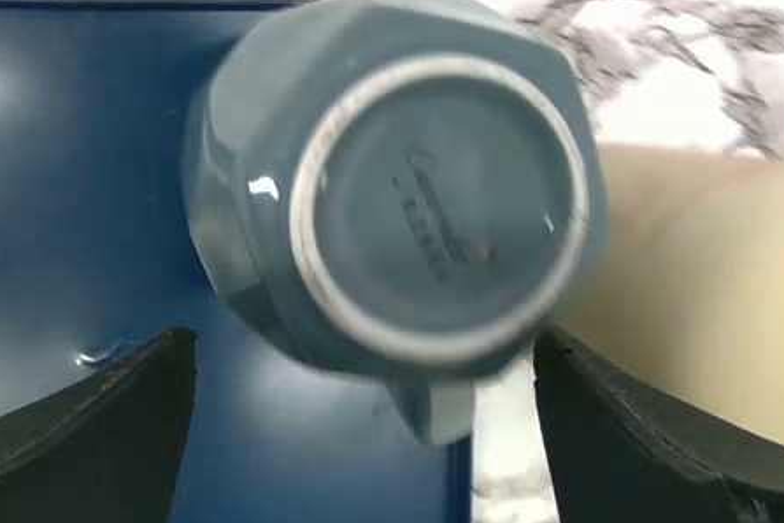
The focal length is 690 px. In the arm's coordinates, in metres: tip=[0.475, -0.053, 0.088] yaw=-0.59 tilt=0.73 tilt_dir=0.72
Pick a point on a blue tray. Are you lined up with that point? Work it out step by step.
Blue tray: pixel (9, 246)
Going straight down, the gripper lands at: (318, 278)
Error right in the picture ≈ -0.088 m
Error up in the picture ≈ 0.015 m
Picture right, in the arm's axes = (cos(yaw), sin(yaw)) = (cos(-0.59), sin(-0.59)) = (0.831, -0.556)
Picture up, in the arm's axes = (-sin(yaw), cos(yaw)) = (0.556, 0.831)
Move = error right · picture right + error up · picture up = -0.088 · (0.831, -0.556) + 0.015 · (0.556, 0.831) = (-0.065, 0.061) m
New position = tip + move = (0.475, -0.053) + (-0.065, 0.061) = (0.410, 0.008) m
Distance to move = √((-0.065)² + 0.061²) = 0.089 m
Lined up (within 0.02 m)? 0.089 ≥ 0.02, so no
